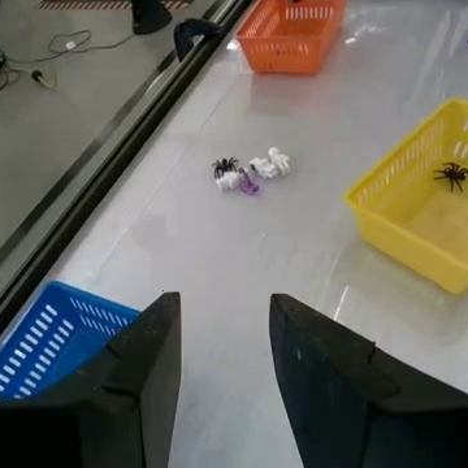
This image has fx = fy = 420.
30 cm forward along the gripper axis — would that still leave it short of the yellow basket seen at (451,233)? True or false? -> false
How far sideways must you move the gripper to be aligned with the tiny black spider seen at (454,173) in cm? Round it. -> right by 23 cm
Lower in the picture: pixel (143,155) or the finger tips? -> the finger tips
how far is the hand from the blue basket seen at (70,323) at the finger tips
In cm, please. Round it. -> 29 cm
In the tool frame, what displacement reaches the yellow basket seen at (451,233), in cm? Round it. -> right by 21 cm, down by 6 cm, forward by 23 cm
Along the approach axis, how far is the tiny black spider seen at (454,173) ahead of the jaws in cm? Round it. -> 28 cm
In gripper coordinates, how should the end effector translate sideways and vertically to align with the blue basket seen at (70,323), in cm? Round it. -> left by 12 cm, down by 14 cm
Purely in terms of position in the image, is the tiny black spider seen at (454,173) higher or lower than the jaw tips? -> higher
